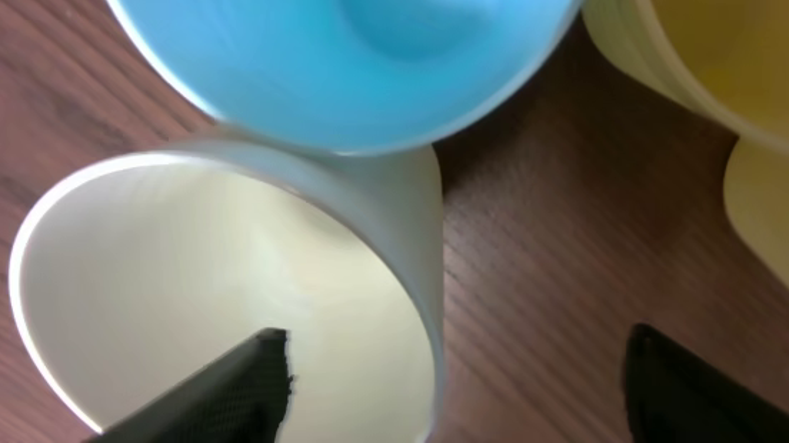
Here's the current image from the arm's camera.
Is the gripper going to be short of the white cup at (212, 237) even after moving 2.1 centimetres in the direction it points? Return a boolean.
True
How far left/right must the TCP travel to sit in line with the white cup at (212, 237)?
Left 6.6 centimetres
What lateral and vertical jog brings the TCP onto the line toward the yellow cup at (743, 16)?
Right 9.2 centimetres, up 5.7 centimetres
How far is the yellow cup at (743, 16) beyond where the jaws currently end, along the gripper axis?
7.9 centimetres
